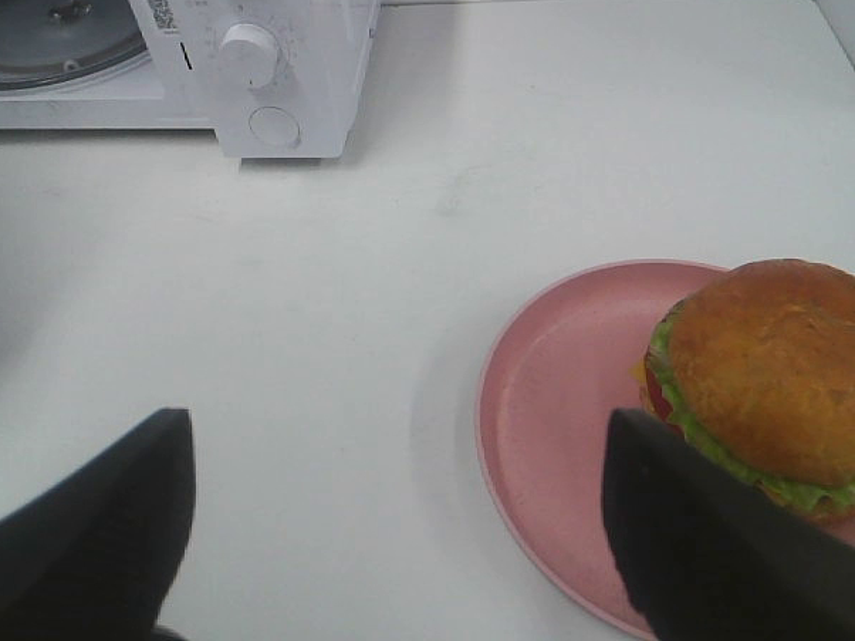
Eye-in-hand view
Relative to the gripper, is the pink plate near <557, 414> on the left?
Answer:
No
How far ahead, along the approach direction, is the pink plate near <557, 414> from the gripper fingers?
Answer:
I'd say 22.5 cm.
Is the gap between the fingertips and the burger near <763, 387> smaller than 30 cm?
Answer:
Yes
